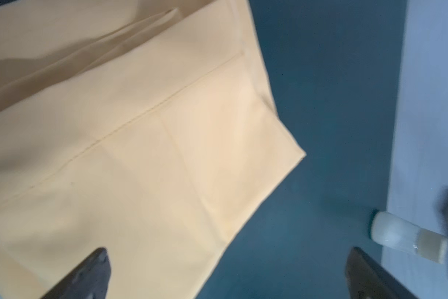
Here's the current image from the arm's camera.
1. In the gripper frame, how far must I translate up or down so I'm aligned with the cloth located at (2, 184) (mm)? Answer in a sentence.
The up/down offset of the cloth from the tool axis, in the end effector's frame, is 5 mm up.
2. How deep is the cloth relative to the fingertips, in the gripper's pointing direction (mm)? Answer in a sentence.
The cloth lies ahead of the gripper tips, along the gripper axis, by 41 mm.
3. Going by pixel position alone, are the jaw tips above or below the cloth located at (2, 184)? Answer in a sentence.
The jaw tips appear below the cloth located at (2, 184) in the shot.
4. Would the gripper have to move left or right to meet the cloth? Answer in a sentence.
Relative to my fingers, the cloth is on my left.
